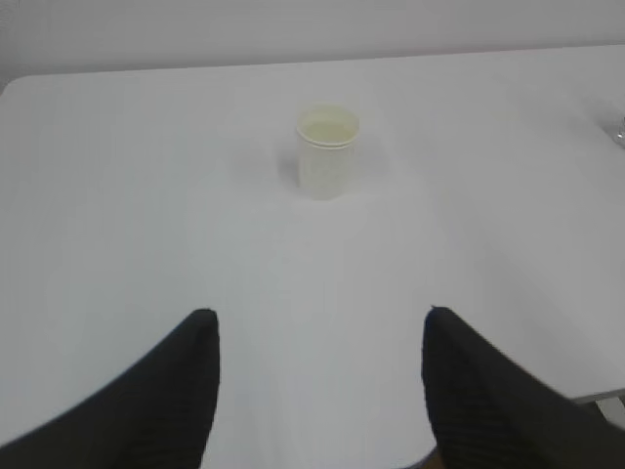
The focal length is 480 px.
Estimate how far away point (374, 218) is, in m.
0.512
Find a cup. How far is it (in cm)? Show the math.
Pixel: (328, 127)
Edge pixels: (328, 105), (328, 198)
Size in pixels = 198 - 105 = 93 px
Real size ~ 10.2 cm
Distance from the camera = focal length * real size / size in pixels = 480 * 10.2 / 93 = 52.6 cm
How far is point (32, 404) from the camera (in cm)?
36.2
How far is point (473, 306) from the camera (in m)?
0.437
